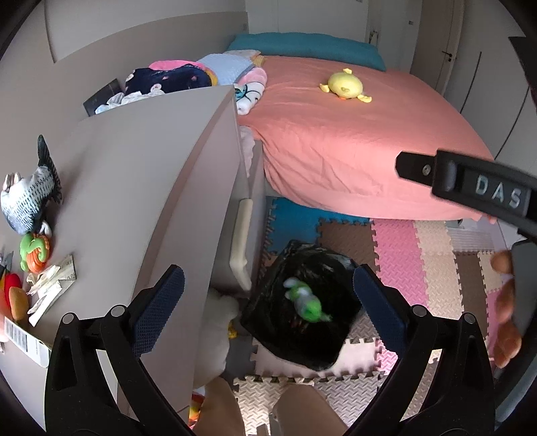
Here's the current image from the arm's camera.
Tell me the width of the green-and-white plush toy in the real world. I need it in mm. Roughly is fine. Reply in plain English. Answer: 89 mm wide.
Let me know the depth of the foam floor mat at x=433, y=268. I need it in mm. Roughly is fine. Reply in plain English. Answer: Looks like 811 mm.
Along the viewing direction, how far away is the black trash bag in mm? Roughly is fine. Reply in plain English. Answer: Its depth is about 594 mm.
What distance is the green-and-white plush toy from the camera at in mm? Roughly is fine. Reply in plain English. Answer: Depth: 713 mm.
